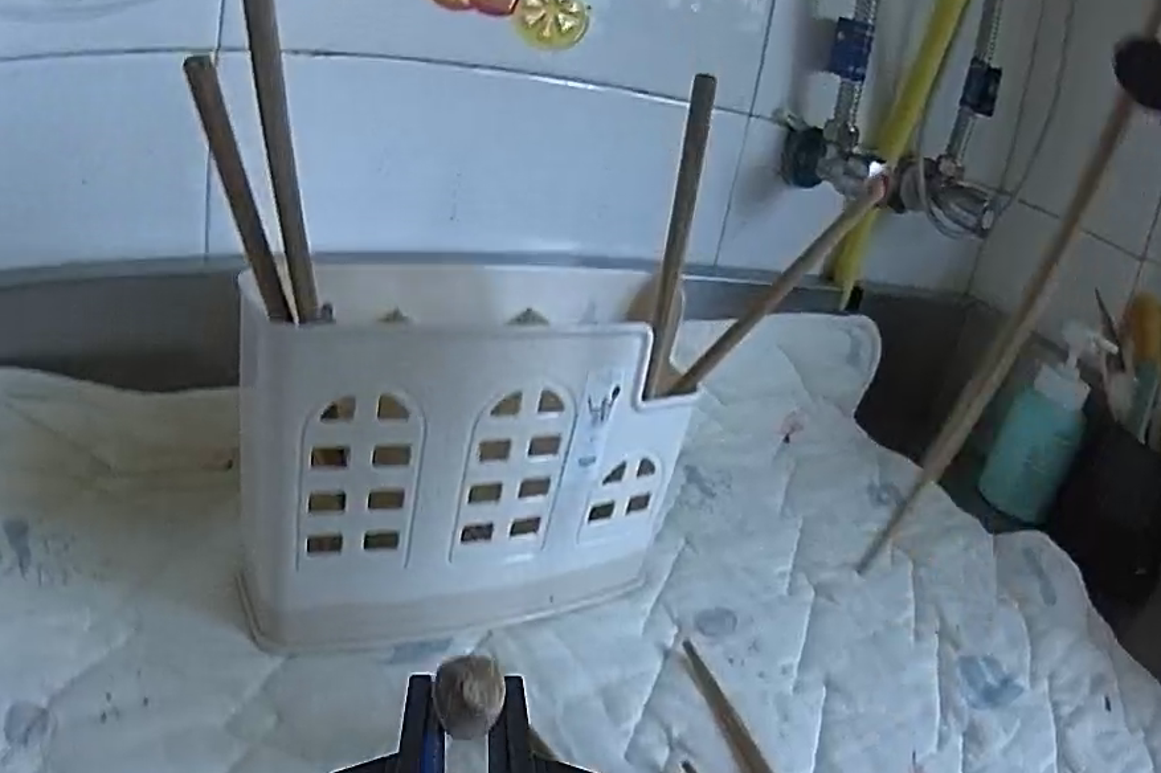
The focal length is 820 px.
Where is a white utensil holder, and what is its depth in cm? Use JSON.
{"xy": [445, 471], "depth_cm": 30.6}
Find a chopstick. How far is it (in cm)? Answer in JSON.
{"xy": [201, 72], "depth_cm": 18.3}
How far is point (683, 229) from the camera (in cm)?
27.2
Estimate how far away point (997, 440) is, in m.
0.562
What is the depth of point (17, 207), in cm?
34.2
